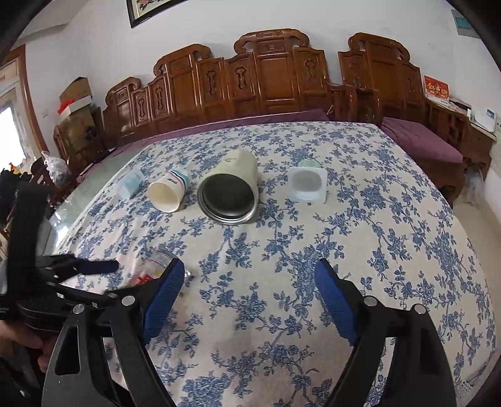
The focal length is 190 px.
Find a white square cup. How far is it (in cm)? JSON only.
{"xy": [307, 184], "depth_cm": 30.0}
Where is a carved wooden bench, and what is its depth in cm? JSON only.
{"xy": [266, 78], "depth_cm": 109.2}
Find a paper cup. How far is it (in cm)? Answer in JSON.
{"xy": [167, 190], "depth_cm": 34.2}
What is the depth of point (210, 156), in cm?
53.1
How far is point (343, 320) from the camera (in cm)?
7.3
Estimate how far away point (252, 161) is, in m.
0.341
